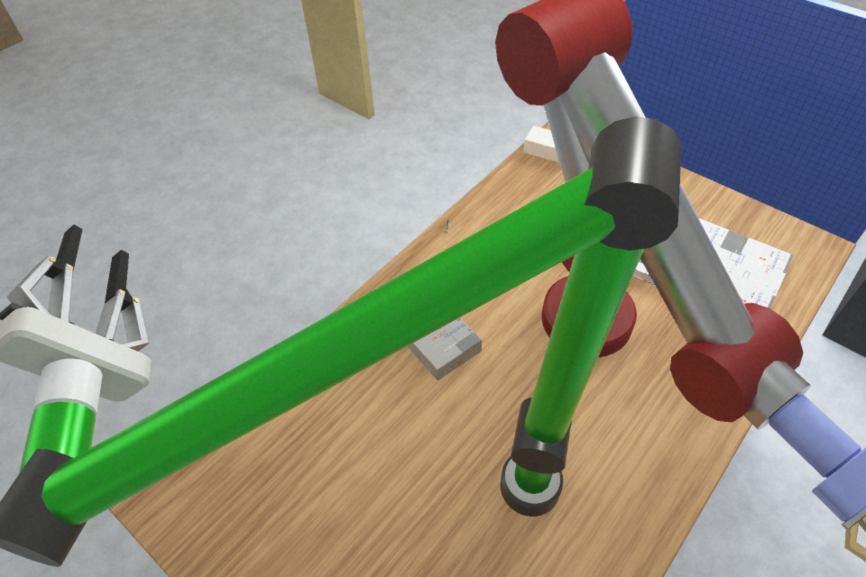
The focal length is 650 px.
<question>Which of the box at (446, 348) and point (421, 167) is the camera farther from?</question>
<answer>point (421, 167)</answer>
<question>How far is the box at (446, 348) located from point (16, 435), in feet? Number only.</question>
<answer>4.8</answer>
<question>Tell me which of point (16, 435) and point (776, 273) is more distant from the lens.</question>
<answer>point (16, 435)</answer>
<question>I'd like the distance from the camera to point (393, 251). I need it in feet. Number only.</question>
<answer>7.0</answer>
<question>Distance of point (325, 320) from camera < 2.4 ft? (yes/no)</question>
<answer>yes</answer>
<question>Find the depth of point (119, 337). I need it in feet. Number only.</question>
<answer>6.4</answer>
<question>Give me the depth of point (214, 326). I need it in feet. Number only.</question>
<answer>6.4</answer>
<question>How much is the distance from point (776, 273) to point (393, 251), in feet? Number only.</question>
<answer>4.4</answer>
